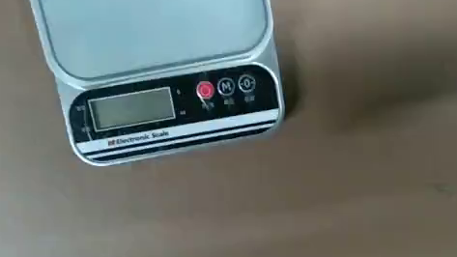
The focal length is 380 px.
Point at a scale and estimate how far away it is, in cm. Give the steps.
Pixel: (157, 25)
Edges: (45, 54), (270, 15)
Size in pixels = √((270 − 45)² + (54 − 15)²) = 228 px
True size ≈ 14.2 cm
Depth = focal length × true size / size in pixels = 380 × 14.2 / 228 = 23.7 cm
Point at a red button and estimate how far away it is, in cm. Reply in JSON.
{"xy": [204, 88], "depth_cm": 25.8}
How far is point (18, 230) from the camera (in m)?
0.28
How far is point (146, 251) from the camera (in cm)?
28.9
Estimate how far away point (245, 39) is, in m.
0.24
